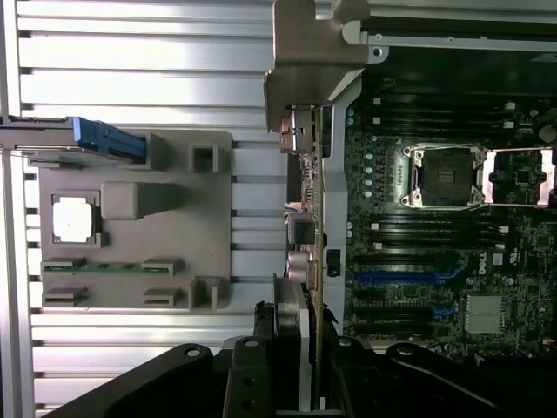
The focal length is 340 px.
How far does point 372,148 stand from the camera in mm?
382

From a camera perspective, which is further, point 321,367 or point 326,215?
point 326,215

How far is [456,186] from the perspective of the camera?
0.39m

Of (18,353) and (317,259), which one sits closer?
(317,259)

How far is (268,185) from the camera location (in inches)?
15.75

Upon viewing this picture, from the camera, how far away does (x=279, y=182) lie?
40.0 centimetres

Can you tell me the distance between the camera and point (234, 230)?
1.323 ft

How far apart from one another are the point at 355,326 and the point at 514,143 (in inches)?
10.93

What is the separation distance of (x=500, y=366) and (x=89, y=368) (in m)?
0.49

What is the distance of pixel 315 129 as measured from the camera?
0.410 ft

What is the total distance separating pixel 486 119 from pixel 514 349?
0.27 meters

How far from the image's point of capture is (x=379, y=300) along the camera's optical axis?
1.299 feet

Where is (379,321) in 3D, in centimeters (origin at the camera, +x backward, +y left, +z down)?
(-39.7, -11.8, 12.6)

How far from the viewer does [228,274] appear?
0.40 metres

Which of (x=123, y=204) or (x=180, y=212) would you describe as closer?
(x=123, y=204)

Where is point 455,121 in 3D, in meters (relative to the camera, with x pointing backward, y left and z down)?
(-0.380, -0.199, -0.102)

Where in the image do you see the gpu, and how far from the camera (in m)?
(307, 234), 0.141 m

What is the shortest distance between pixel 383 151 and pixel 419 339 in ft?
0.73
